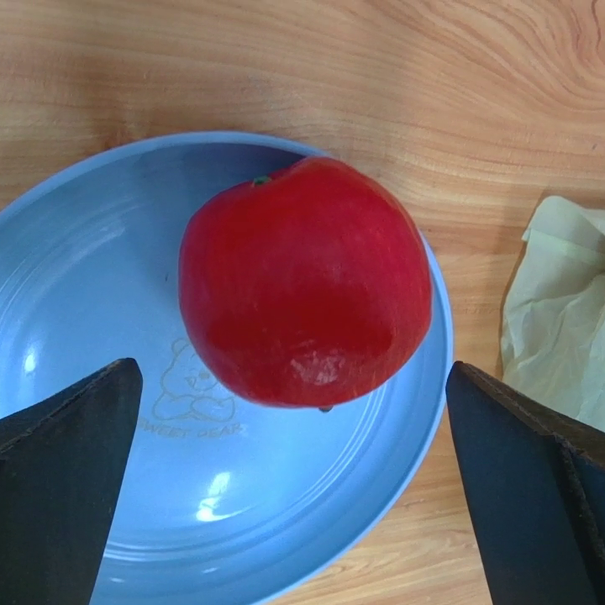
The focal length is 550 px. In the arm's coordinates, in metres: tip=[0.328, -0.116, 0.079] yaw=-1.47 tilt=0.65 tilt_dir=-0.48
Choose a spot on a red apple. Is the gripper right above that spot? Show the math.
Red apple: at (303, 280)
Going straight down, the gripper lands at: (293, 377)
Offset right in the image: about 0.003 m
Offset up in the image: about 0.028 m
Image right, in the arm's axes = (cos(yaw), sin(yaw)) = (cos(-1.47), sin(-1.47)) = (0.101, -0.995)
Image up, in the arm's axes = (-sin(yaw), cos(yaw)) = (0.995, 0.101)
Move = offset right * image right + offset up * image up = 0.003 * (0.101, -0.995) + 0.028 * (0.995, 0.101) = (0.028, 0.000) m
New position = tip + move = (0.328, -0.116) + (0.028, 0.000) = (0.356, -0.116) m
Length of the move = sqrt(0.028^2 + 0.000^2) = 0.028 m
Lined up (within 0.02 m)? 0.028 >= 0.02, so no
